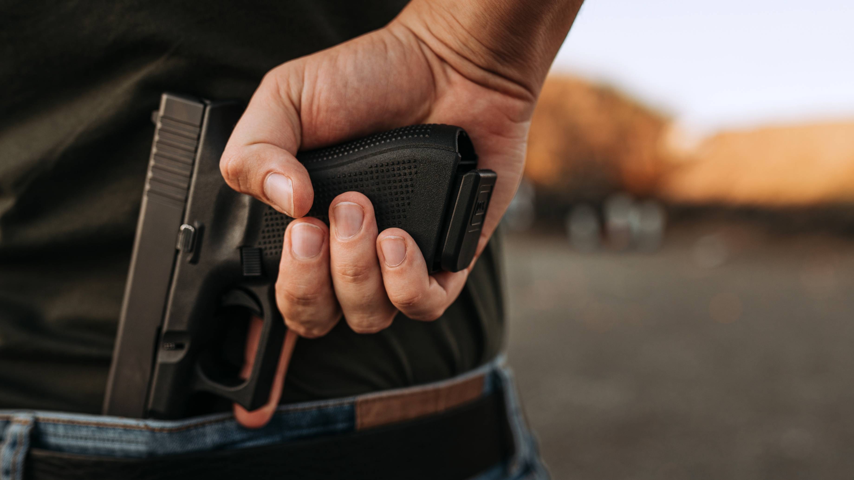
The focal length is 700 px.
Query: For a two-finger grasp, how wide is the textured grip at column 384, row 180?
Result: 5.2 cm
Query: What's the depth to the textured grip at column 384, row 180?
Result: 24.8 cm
